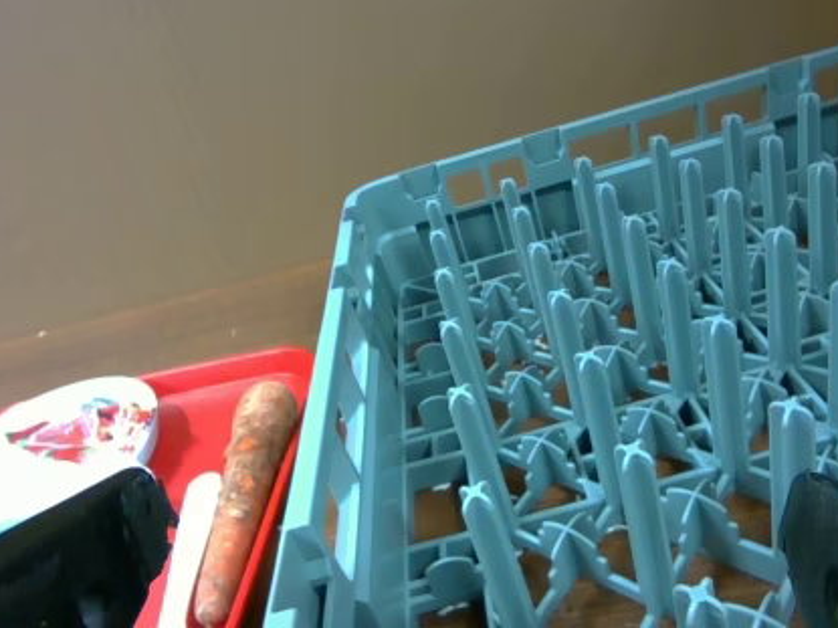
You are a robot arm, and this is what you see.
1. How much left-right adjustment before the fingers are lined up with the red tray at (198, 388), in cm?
20.4 cm left or so.
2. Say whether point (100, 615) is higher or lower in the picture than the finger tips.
Point (100, 615) is lower in the picture.
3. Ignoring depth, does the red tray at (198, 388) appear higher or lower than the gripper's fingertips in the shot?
In the shot, the red tray at (198, 388) appears higher than the gripper's fingertips.
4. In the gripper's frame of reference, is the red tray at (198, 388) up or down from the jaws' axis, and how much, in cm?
Move 21.4 cm down.
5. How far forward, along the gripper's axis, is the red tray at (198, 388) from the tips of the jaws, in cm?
Roughly 32.7 cm.
